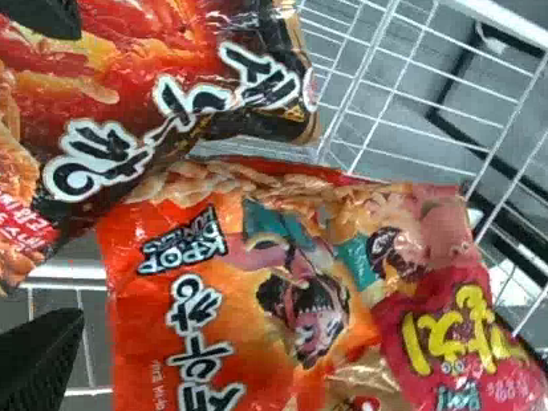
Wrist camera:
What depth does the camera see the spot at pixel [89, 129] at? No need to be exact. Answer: Close to 23 cm.
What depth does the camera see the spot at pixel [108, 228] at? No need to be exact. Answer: Close to 31 cm.
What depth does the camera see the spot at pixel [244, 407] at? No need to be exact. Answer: Close to 24 cm.
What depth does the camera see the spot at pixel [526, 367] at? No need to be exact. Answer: Close to 34 cm.
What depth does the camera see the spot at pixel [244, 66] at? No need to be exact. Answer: Close to 25 cm.
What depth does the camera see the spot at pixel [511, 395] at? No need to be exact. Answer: Close to 32 cm.
